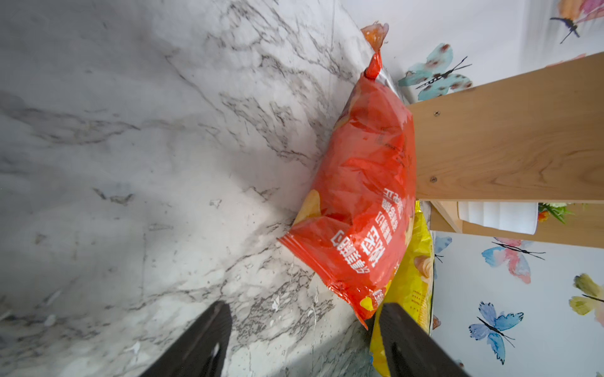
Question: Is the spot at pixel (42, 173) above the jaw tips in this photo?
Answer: yes

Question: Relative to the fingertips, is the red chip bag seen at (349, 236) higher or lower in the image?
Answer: higher

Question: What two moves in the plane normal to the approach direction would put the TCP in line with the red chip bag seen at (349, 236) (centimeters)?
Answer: 2.7 to the right / 0.7 up

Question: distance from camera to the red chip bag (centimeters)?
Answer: 13.0

